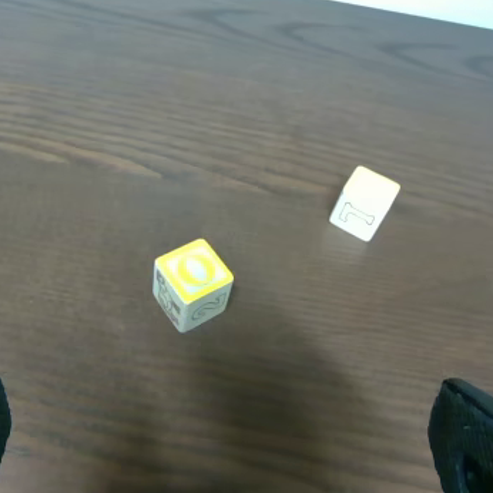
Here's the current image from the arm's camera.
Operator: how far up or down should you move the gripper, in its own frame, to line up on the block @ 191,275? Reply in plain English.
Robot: It's 1.7 in down in the gripper's frame.
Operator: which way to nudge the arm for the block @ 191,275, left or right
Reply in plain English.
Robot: Left.
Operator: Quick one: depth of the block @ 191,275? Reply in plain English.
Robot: About 8.9 in.
